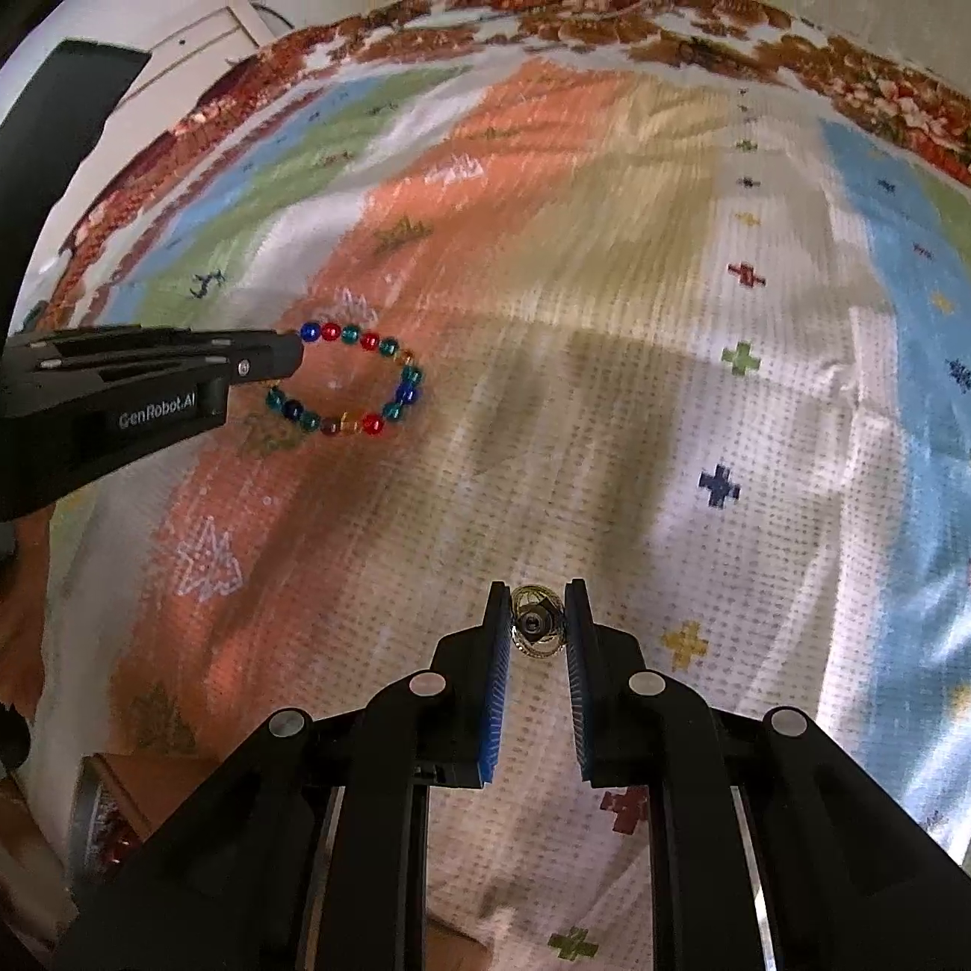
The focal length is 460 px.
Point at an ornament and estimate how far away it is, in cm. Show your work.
Pixel: (538, 630)
Edge pixels: (537, 584), (539, 658)
Size in pixels = √((539 − 537)² + (658 − 584)²) = 74 px
Actual size ≈ 2.0 cm
Depth = focal length × actual size / size in pixels = 460 × 2.0 / 74 = 12.4 cm
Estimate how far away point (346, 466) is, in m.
0.175
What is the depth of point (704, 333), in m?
0.180
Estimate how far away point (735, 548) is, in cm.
15.0
